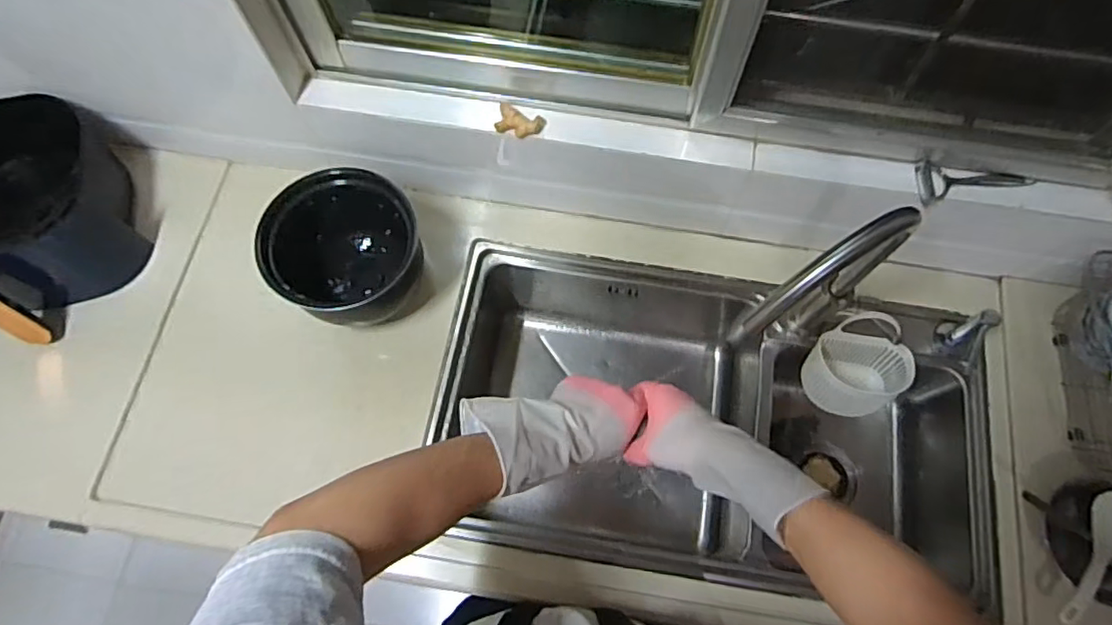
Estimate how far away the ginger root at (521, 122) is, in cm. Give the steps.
Edge pixels: (499, 111), (546, 123)
Physical span ≈ 6.4 cm
Span in pixels = sqrt((546 - 499)^2 + (123 - 111)^2) = 49 px
Focal length ≈ 590 px
Distance from the camera = focal length * physical span / span in pixels = 590 * 6.4 / 49 = 77.1 cm
